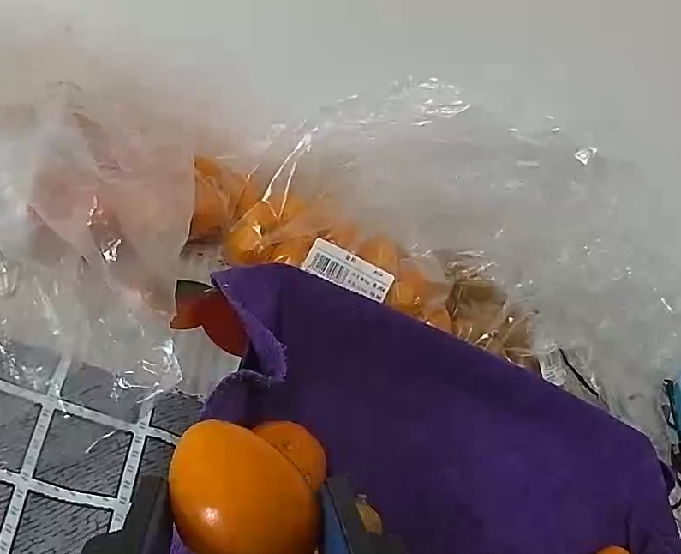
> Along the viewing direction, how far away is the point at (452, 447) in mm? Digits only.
293
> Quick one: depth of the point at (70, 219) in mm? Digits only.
229
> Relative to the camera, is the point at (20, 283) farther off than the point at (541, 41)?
No
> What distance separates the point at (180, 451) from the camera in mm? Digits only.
110
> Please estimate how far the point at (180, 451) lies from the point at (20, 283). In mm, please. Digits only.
153
